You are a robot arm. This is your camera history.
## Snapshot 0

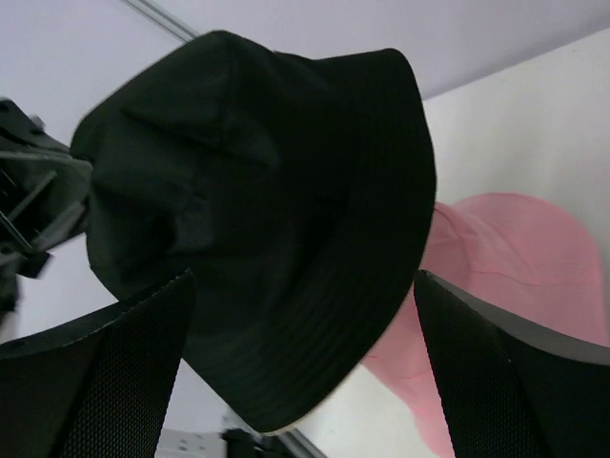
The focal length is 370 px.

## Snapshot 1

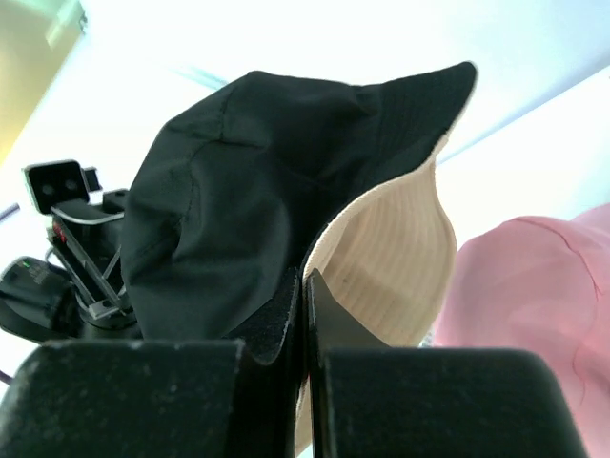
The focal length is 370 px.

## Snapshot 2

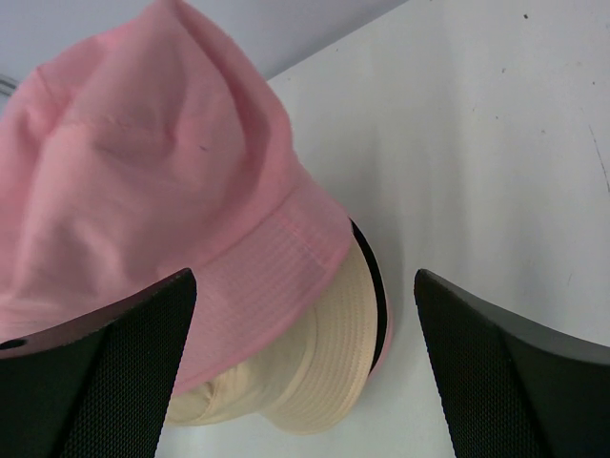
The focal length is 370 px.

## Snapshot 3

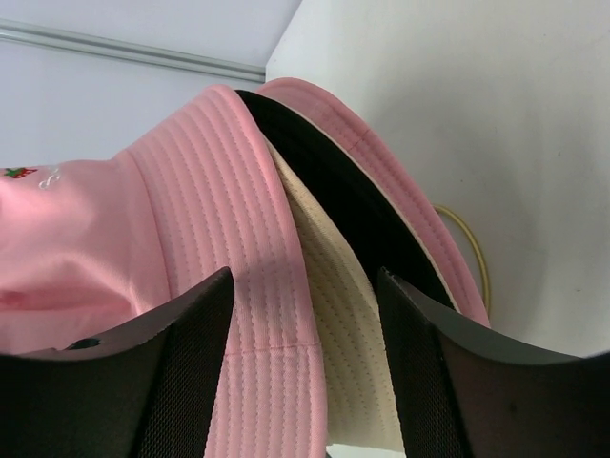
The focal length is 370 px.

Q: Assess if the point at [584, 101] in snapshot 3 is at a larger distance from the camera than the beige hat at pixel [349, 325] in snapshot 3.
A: Yes
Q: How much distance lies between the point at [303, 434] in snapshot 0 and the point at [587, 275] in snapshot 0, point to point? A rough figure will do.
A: 21 in
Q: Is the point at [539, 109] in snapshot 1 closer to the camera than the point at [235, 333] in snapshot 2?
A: No
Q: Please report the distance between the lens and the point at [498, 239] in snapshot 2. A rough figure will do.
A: 15 in
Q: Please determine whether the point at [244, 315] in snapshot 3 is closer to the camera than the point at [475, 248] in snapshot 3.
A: Yes
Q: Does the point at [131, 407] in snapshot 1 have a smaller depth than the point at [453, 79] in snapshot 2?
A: Yes
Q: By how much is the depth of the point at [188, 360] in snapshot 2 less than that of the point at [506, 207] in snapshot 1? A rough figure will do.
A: 16 in
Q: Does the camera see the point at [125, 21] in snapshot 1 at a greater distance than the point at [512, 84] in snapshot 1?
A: Yes
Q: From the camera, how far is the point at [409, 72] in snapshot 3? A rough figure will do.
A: 14 in
